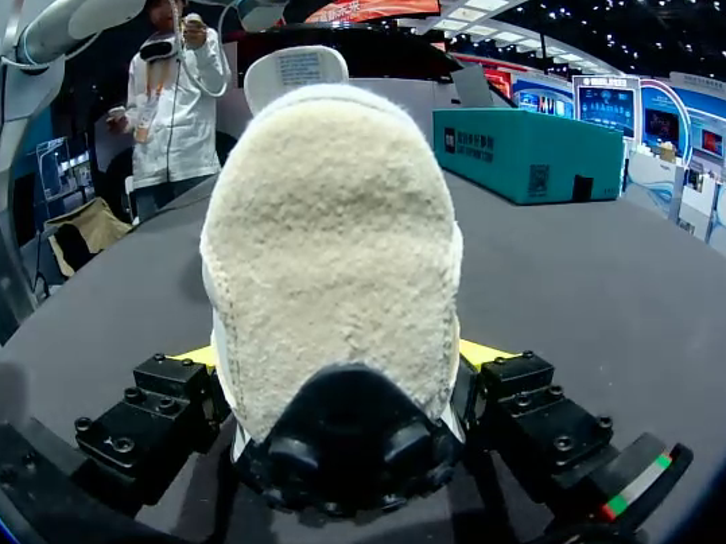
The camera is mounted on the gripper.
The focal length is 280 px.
How far from the camera would you say the surface at [416, 356] is?
around 0.066 m
How far are the surface at [367, 333] and the surface at [292, 243] from each other?
around 0.026 m
How far apart are the surface at [416, 356] and the surface at [552, 230] in real space, point to point?
around 0.314 m
Say the depth of the surface at [552, 230].
around 0.285 m
What is the distance between the camera and the surface at [367, 333]?
around 0.062 m
Please determine whether the surface at [292, 243] is closer to the camera than the surface at [490, 124]. (Y/N)
Y
